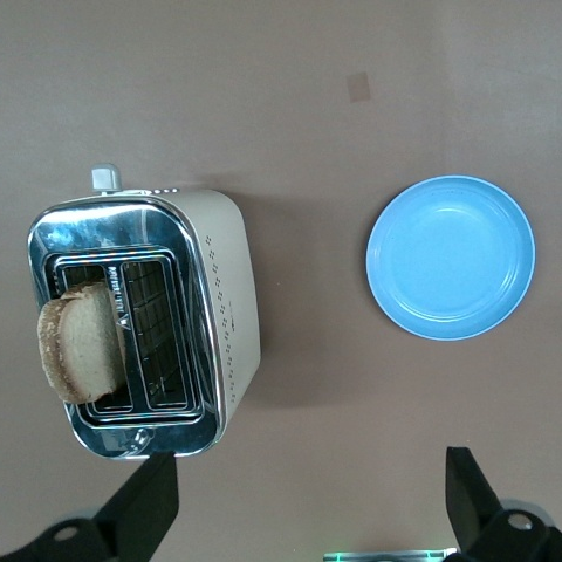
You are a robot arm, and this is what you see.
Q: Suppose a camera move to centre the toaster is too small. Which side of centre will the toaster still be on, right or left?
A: left
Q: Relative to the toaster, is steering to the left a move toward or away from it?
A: toward
